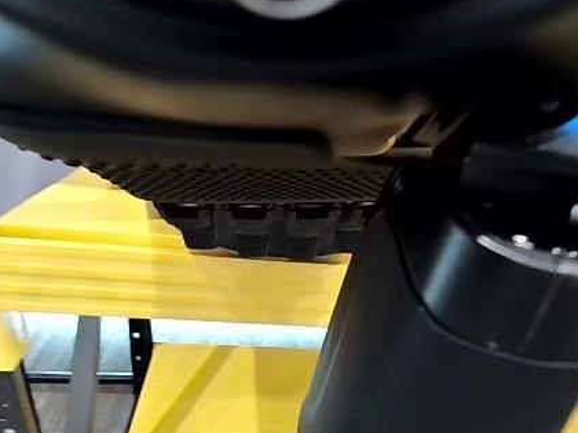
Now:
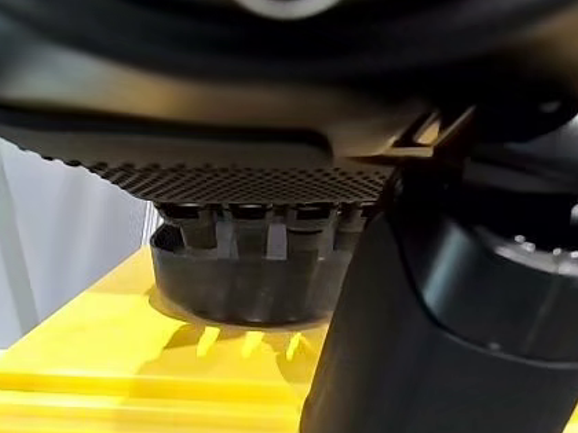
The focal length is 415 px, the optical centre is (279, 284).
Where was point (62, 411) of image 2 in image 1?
[67, 252]
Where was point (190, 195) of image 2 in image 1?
on the gripper
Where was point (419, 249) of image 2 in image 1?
on the gripper
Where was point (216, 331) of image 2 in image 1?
hidden
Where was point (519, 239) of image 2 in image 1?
on the gripper
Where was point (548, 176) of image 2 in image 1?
on the gripper
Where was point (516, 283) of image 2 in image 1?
on the gripper
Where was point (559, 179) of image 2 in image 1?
on the gripper
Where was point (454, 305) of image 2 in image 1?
on the gripper
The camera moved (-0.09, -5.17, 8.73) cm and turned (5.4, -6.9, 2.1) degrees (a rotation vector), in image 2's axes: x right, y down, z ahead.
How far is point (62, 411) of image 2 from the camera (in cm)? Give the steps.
Match in image 1: (67, 252)
Lens distortion: small
Without the rotation = (67, 252) rotated by (-5.4, 6.9, -2.1) degrees = (127, 298)
Disparity in y = 298 - 411 = -113 px
Pixels from centre = 298 - 284 = 14 px
Depth = (focal length * move down - pixels from centre * move ahead) / disparity = (415 * (-5.17) - 14 * 8.73) / (-113) = (-2145.55 - 122.22) / (-113) = -2267.77 / (-113) = 20.1 cm
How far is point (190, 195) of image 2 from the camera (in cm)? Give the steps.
Match in image 1: it moves with the camera, so can't triangulate
Depth by eye ≈ 9.3 cm
